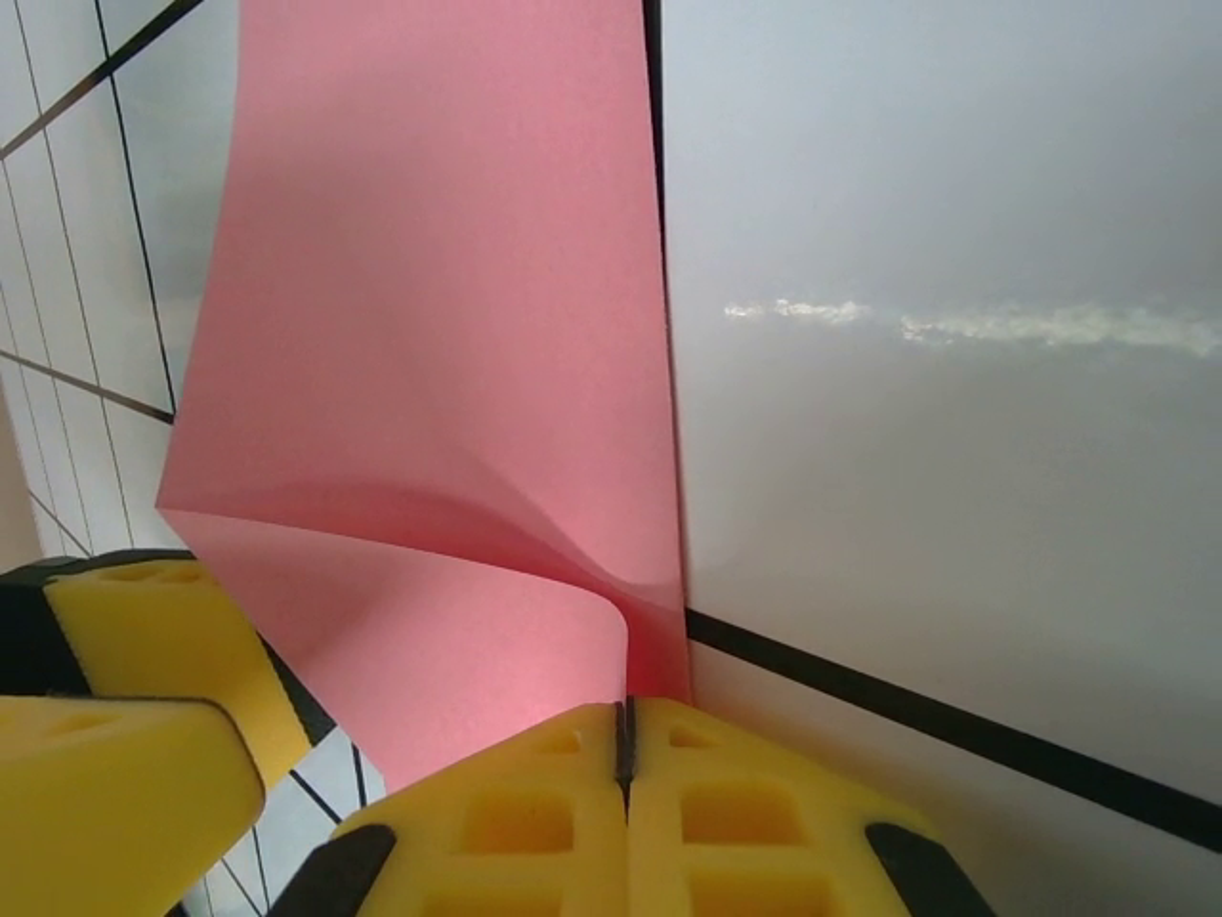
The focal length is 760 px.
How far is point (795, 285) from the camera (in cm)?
7.2
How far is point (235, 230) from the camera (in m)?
0.15
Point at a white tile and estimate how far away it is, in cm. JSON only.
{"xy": [100, 218], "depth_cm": 24.6}
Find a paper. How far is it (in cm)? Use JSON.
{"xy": [426, 402], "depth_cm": 11.4}
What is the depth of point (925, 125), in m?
0.06
